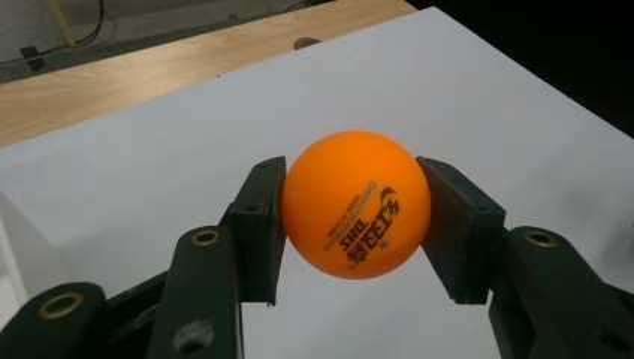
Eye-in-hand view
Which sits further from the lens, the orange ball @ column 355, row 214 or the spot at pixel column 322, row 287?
spot at pixel column 322, row 287

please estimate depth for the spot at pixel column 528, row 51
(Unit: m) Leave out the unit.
0.653

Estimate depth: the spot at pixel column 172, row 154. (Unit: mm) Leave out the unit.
284

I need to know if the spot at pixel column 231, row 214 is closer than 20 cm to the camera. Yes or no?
Yes

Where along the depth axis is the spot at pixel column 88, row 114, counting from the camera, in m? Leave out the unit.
0.318

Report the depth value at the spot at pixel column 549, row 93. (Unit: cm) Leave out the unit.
44.5

